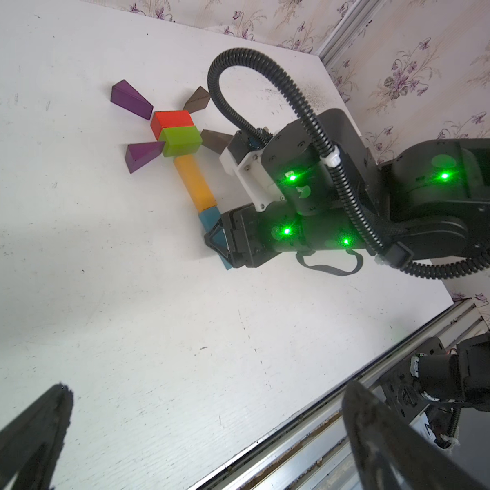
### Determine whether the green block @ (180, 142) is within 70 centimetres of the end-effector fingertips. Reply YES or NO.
YES.

